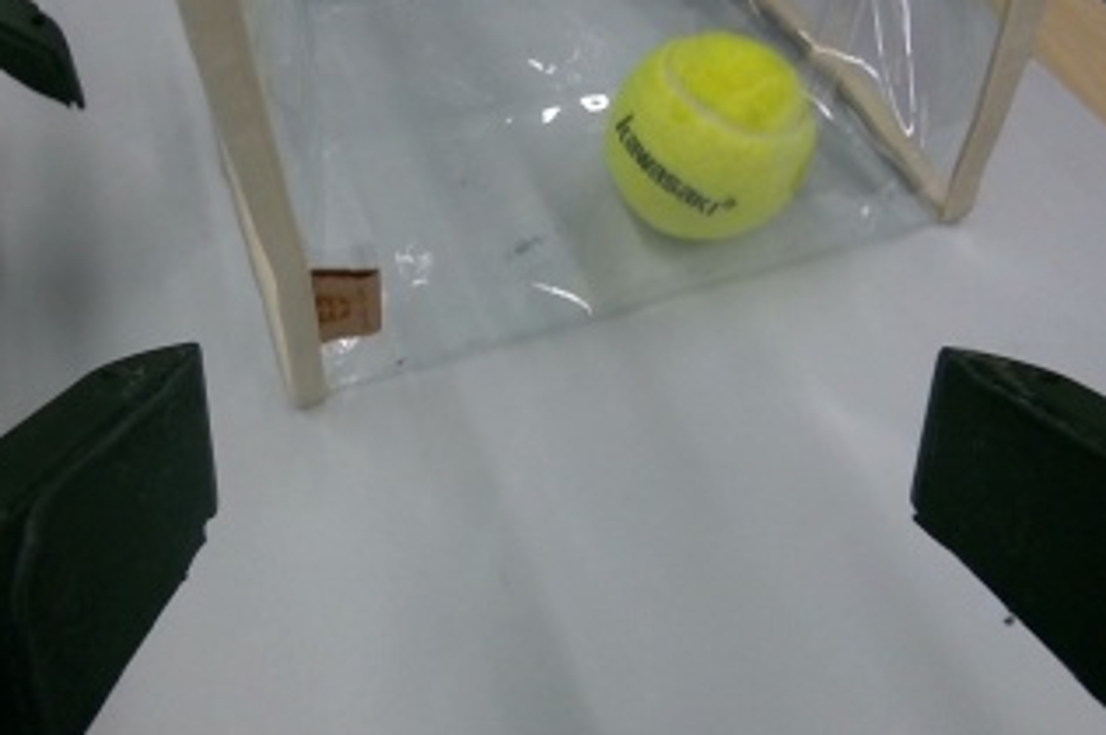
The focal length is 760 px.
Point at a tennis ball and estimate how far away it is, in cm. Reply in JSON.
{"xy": [708, 148], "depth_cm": 22.5}
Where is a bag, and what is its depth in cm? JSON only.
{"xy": [421, 40], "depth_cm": 33.0}
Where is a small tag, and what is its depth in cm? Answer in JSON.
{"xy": [348, 288], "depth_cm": 19.5}
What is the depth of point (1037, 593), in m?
0.08
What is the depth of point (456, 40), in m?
0.33
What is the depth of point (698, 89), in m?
0.23
